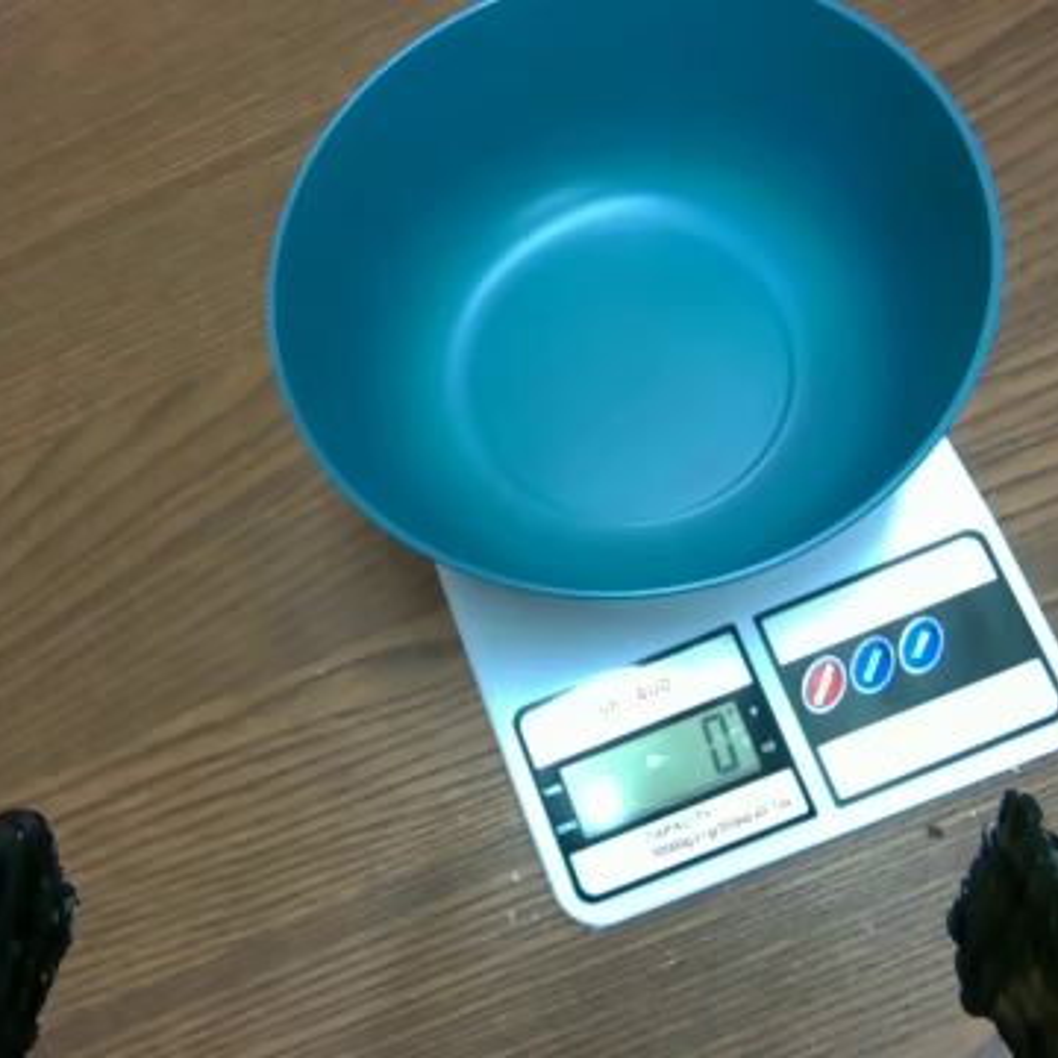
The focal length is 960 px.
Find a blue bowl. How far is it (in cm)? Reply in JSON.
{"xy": [642, 245], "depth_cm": 29.1}
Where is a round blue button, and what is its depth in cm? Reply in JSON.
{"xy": [924, 642], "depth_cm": 26.3}
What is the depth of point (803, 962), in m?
0.258
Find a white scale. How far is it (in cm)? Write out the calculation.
Location: (736, 718)
Edge pixels: (502, 757), (1018, 566)
Apparent span = √((1018 − 502)² + (757 − 566)²) = 550 px
Real span ≈ 15.3 cm
Distance = focal length × real span / apparent span = 960 × 15.3 / 550 = 26.7 cm
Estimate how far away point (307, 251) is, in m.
0.242
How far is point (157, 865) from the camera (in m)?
0.293
